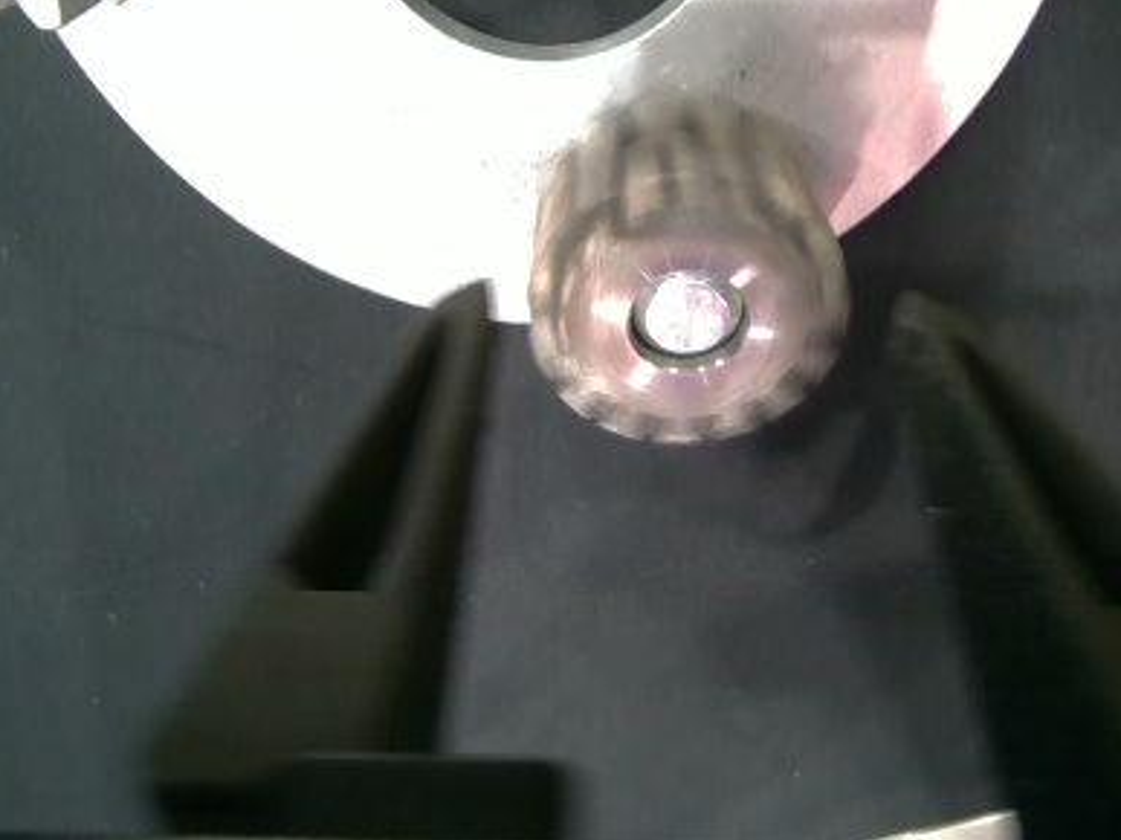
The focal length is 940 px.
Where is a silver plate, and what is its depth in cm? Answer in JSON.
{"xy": [363, 126], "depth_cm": 13.3}
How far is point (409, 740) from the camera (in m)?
0.074
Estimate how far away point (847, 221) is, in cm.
14.2
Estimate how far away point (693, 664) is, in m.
0.216
